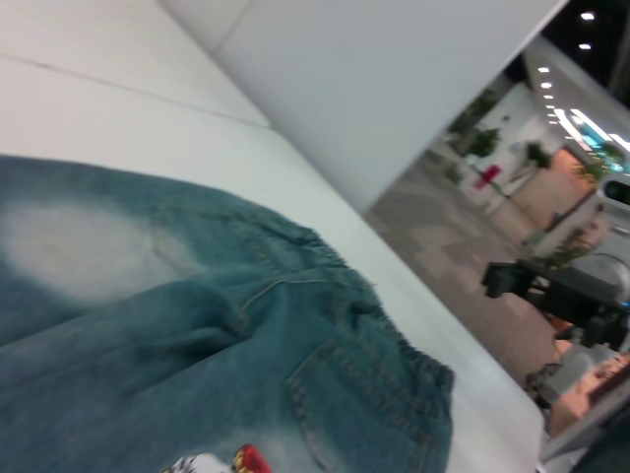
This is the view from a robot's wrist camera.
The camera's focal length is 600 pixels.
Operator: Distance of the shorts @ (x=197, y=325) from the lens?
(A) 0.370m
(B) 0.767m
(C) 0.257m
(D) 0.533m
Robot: (A)
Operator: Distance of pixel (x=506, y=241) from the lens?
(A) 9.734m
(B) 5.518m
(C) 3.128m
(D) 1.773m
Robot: (B)
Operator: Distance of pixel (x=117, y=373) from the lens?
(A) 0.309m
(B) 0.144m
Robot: (A)
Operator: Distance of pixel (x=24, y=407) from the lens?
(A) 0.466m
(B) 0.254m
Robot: (B)
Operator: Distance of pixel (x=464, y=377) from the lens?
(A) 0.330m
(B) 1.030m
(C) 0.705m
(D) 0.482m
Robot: (C)
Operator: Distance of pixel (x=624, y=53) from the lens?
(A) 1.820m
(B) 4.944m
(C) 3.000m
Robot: (B)
